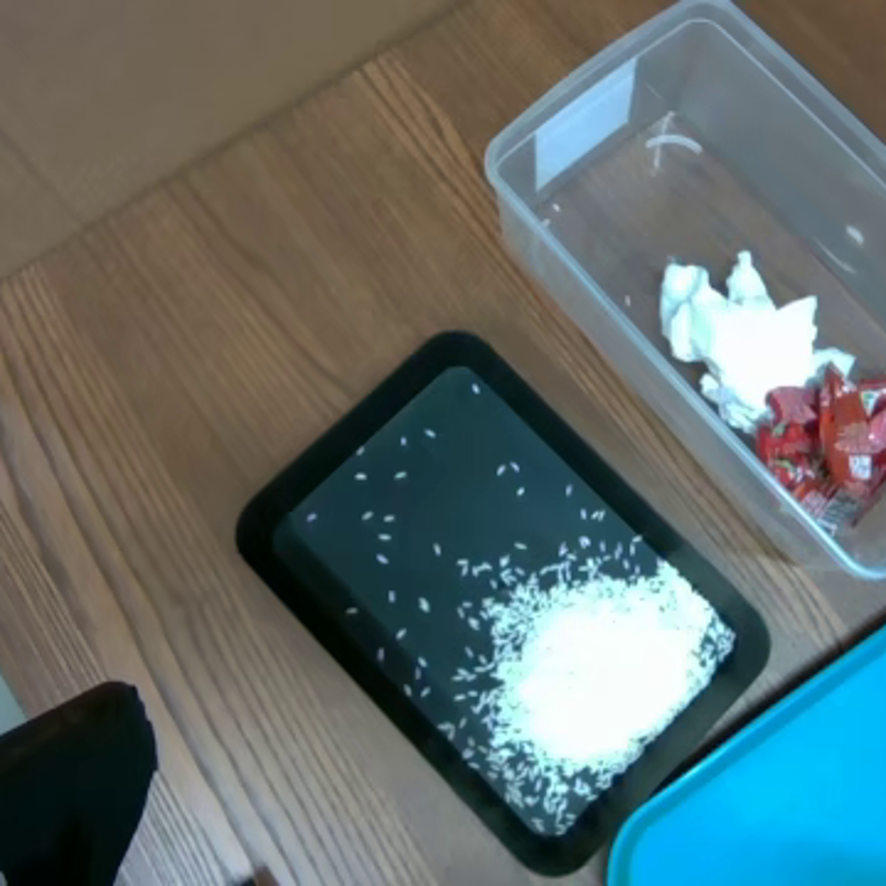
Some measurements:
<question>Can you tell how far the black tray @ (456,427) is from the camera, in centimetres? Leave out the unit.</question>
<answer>50.5</answer>
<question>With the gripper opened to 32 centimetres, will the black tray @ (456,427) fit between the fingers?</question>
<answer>Yes.</answer>
